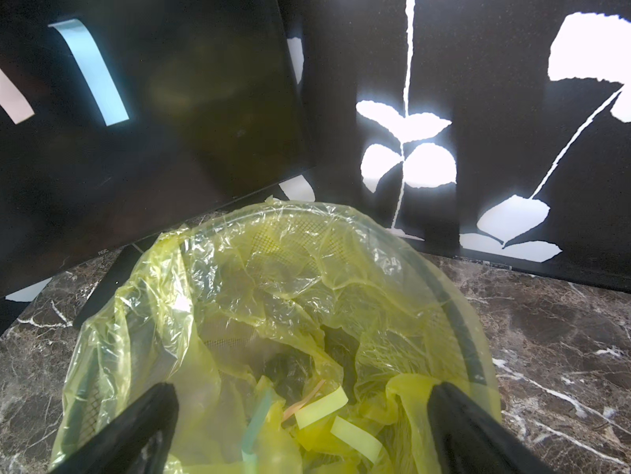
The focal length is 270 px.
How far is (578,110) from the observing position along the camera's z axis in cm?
30.0

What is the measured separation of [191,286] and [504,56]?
364 mm

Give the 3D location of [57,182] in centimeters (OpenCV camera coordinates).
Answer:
(-26.7, -5.2, 25.8)

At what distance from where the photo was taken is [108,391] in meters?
0.154

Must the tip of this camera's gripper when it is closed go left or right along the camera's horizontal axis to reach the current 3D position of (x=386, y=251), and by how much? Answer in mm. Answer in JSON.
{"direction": "right", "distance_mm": 53}

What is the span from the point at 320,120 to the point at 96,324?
0.360m

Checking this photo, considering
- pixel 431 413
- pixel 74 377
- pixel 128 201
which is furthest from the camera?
pixel 128 201

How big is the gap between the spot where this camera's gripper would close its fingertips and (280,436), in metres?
0.178

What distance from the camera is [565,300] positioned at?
1.359ft

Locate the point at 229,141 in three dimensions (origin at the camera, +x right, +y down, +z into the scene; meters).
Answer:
(-0.095, -0.096, 0.285)

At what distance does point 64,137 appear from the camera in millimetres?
233

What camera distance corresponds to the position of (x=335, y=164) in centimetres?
46.4

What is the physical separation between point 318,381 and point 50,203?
1.221 ft

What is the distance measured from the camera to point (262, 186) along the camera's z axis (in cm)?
34.0

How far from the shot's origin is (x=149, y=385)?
183 mm

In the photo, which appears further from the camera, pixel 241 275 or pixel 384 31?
pixel 384 31

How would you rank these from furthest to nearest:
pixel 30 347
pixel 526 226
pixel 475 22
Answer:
pixel 30 347
pixel 526 226
pixel 475 22

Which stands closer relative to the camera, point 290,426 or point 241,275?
point 241,275

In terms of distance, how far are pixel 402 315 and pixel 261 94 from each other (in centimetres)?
22.8

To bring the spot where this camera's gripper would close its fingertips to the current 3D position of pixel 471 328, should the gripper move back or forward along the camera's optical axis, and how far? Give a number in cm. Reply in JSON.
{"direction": "forward", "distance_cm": 5.5}

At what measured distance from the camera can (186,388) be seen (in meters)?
0.210

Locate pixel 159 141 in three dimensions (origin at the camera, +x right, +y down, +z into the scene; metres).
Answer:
(-0.159, -0.090, 0.261)

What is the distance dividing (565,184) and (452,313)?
13.12 inches

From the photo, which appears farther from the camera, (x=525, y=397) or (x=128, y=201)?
(x=525, y=397)

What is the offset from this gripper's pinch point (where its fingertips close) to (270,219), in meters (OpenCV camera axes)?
(-0.032, -0.066, 0.124)

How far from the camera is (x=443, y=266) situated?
46.9 centimetres

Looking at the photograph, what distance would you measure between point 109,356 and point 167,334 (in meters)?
0.040
